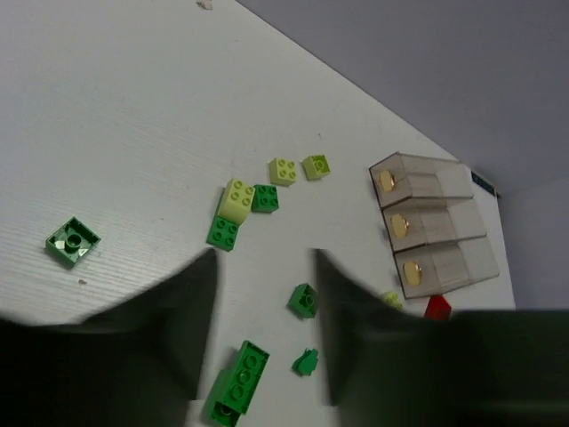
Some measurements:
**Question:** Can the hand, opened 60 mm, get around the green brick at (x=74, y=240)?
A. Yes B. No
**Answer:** A

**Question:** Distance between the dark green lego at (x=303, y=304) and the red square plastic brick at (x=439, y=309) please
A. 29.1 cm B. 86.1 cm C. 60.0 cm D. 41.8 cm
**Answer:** A

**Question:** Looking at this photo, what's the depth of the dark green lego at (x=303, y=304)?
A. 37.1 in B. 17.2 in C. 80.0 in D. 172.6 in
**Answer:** B

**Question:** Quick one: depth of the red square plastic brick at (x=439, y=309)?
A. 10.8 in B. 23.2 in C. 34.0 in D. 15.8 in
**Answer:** B

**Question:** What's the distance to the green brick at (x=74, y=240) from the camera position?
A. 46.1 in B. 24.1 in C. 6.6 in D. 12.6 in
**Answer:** D

